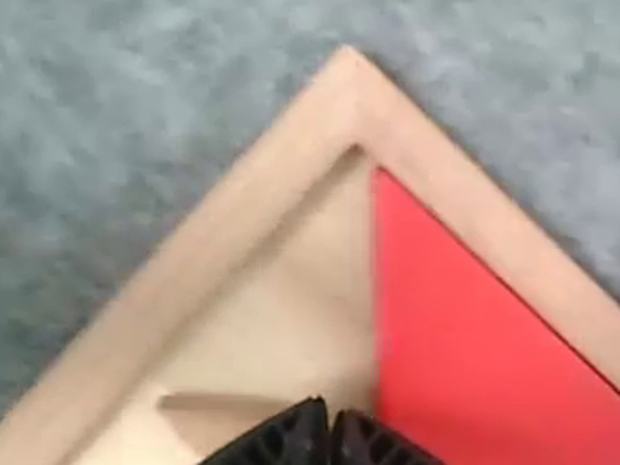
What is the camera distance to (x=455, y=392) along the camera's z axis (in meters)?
0.123

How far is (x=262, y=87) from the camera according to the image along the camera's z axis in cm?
12.1

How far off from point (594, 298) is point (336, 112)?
4.9 centimetres

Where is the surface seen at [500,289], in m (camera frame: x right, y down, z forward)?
(0.030, 0.009, 0.121)

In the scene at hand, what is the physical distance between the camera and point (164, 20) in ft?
0.392

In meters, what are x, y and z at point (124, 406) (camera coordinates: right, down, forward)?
(-0.029, 0.028, 0.126)

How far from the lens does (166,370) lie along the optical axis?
0.125 m

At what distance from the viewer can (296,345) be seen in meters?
0.125

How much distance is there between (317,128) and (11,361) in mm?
60

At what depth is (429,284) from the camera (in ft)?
0.398

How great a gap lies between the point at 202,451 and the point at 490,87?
73mm

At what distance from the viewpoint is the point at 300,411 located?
0.116 metres

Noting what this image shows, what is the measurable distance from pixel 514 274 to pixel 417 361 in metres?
0.020

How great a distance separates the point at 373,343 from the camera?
0.126 metres

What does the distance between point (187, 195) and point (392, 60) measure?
0.122 ft

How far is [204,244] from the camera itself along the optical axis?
120mm

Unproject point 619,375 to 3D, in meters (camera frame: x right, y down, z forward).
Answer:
(0.049, 0.023, 0.122)

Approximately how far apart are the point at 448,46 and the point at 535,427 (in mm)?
61
